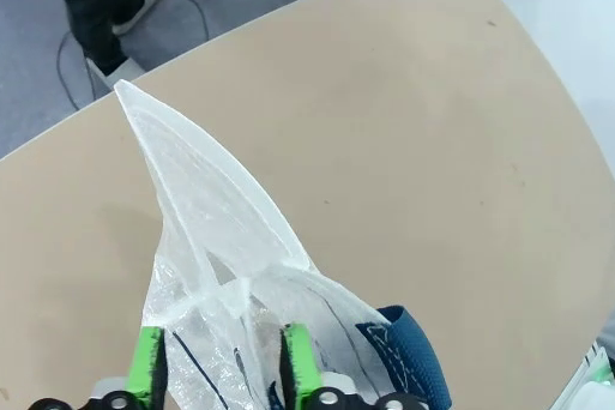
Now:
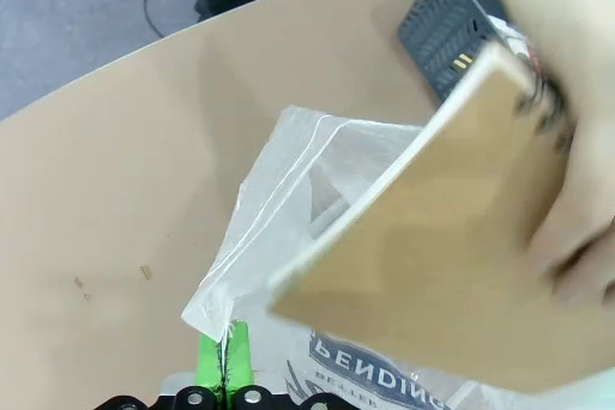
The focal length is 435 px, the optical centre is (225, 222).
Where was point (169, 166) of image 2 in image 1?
[9, 298]
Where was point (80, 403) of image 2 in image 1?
out of view
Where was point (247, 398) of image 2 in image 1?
on the gripper
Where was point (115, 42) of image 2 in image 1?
[40, 97]
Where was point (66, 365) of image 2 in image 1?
out of view
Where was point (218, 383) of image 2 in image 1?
on the gripper
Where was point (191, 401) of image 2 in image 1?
on the gripper
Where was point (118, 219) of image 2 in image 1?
out of view
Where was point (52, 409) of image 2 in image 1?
out of view
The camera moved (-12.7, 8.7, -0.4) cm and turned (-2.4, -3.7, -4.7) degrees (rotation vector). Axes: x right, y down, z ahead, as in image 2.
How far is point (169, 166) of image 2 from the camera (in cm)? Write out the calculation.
Match in image 1: (9, 298)
Lens distortion: too large to triangulate
Depth: about 37.5 cm
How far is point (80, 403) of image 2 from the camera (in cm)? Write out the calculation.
Match in image 1: out of view, so can't triangulate
Depth: about 33.2 cm
